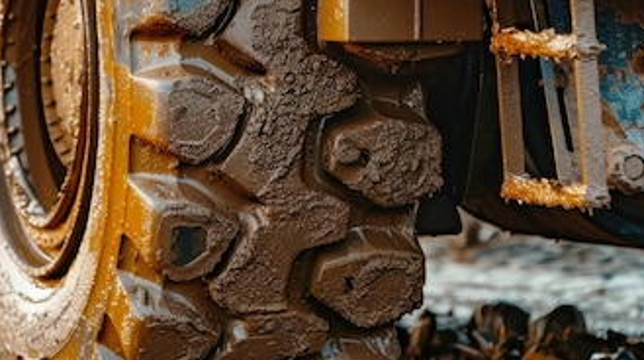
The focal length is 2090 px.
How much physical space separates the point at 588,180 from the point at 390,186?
44 centimetres

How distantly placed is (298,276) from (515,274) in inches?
156

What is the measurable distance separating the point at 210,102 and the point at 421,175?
39cm

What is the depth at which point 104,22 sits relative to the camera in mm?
3717

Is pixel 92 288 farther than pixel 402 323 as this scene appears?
No

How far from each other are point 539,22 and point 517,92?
0.51 feet

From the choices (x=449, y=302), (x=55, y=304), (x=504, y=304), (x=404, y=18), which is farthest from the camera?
(x=449, y=302)

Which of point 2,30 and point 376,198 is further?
point 2,30

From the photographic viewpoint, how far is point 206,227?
350 centimetres

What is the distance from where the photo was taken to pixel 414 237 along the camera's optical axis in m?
3.63

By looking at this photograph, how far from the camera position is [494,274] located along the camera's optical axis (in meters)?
7.46

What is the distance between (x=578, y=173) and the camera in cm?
325

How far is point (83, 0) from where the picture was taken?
12.9 ft

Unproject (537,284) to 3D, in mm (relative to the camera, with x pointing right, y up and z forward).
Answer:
(733, -357, 7175)

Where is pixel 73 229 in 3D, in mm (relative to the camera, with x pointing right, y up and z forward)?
(-474, -95, 3967)

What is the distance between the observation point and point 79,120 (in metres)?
3.96

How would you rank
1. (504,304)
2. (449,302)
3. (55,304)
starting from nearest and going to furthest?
(55,304) → (504,304) → (449,302)

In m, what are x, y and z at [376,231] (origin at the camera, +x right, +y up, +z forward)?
(0.09, -0.09, 3.60)

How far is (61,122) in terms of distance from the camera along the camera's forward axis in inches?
176

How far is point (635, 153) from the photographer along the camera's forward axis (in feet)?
10.7

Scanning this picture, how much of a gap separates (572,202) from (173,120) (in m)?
0.69

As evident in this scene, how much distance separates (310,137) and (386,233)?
0.75 ft

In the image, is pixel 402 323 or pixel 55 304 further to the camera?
pixel 402 323
